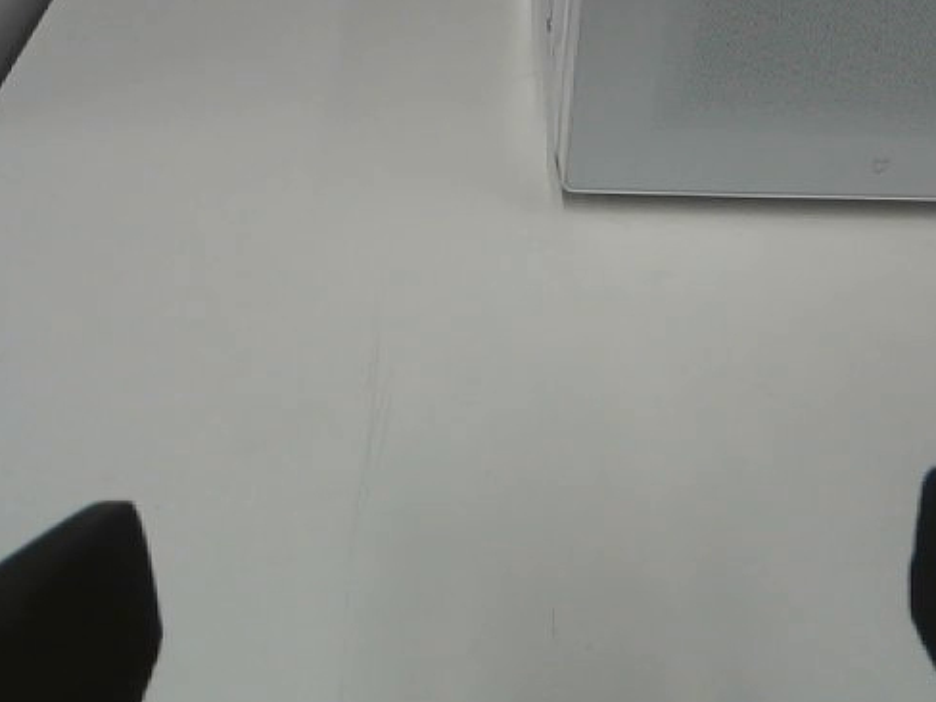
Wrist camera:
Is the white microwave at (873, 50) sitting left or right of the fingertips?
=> Right.
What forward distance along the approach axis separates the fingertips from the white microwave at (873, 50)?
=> Approx. 37.1 cm.
